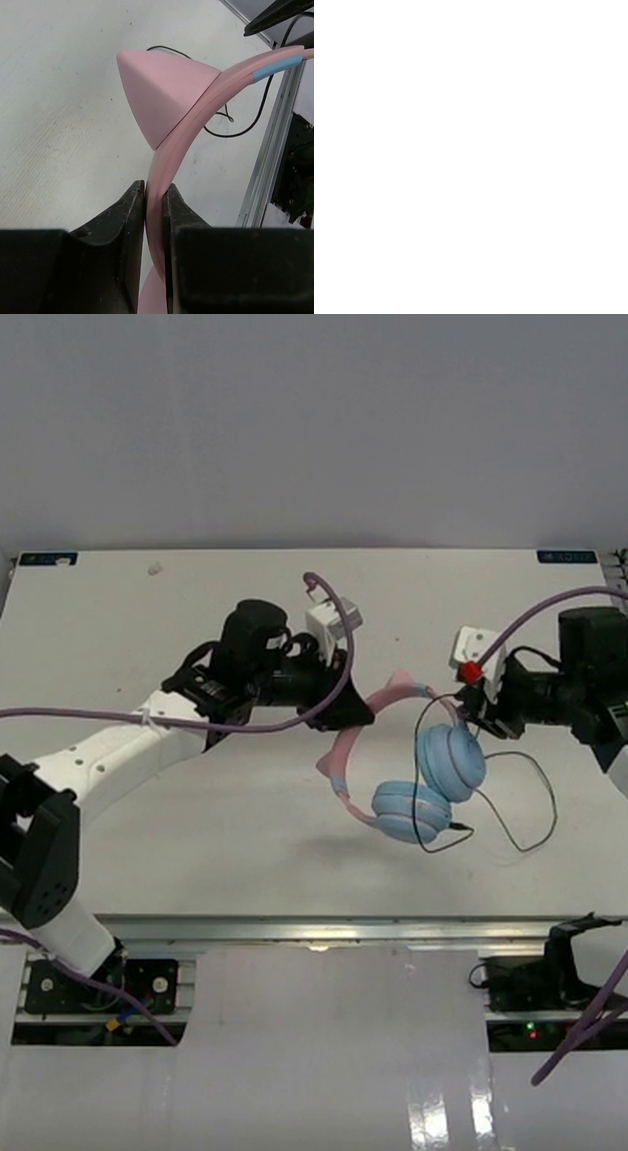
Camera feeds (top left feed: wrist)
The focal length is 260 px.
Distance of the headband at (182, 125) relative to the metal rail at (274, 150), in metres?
0.407

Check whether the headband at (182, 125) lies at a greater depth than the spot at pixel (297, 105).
No

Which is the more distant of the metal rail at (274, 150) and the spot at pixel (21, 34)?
metal rail at (274, 150)

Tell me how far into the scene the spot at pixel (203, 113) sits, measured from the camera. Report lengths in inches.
4.5

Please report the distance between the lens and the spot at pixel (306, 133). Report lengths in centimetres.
51.3

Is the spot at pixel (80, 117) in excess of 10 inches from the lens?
Yes

